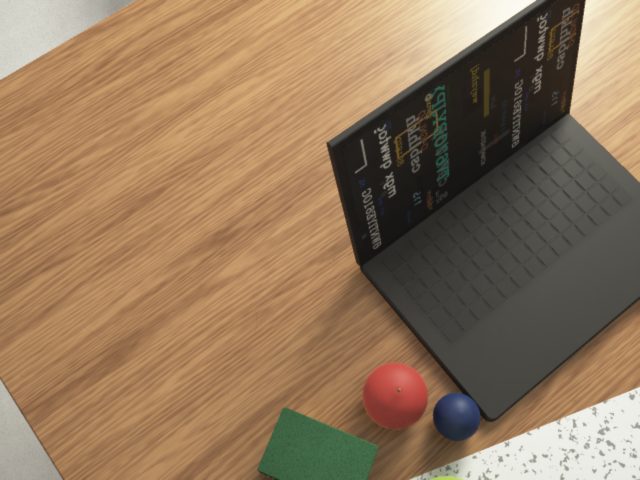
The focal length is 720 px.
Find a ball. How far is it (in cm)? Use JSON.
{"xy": [456, 416], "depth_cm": 66.6}
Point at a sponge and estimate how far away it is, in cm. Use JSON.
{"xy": [314, 451], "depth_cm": 65.7}
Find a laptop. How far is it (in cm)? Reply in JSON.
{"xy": [494, 209], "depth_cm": 77.6}
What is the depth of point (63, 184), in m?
0.797
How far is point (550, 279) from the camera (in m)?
0.749
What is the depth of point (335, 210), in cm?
78.8
